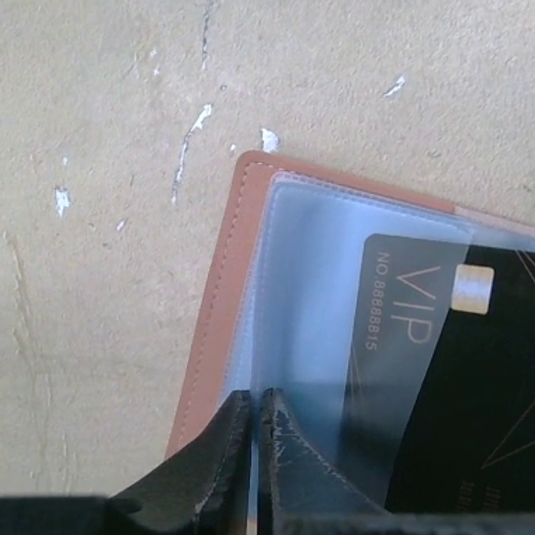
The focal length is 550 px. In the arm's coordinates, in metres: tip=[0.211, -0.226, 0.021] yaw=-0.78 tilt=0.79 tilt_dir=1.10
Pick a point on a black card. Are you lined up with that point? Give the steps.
Black card: pixel (482, 440)
Where the gripper would land if lowered vertically: (271, 392)
Error right in the image ≈ 0.057 m
Error up in the image ≈ -0.005 m
Image right, in the arm's axes = (cos(yaw), sin(yaw)) = (cos(-0.78), sin(-0.78)) = (0.711, -0.703)
Image up, in the arm's axes = (-sin(yaw), cos(yaw)) = (0.703, 0.711)
Move = error right · image right + error up · image up = 0.057 · (0.711, -0.703) + (-0.005) · (0.703, 0.711) = (0.037, -0.044) m
Target = tip + move = (0.211, -0.226) + (0.037, -0.044) = (0.248, -0.270) m
Length of the move = √(0.037² + (-0.044)²) = 0.057 m
Lined up (within 0.02 m)? 0.057 ≥ 0.02, so no
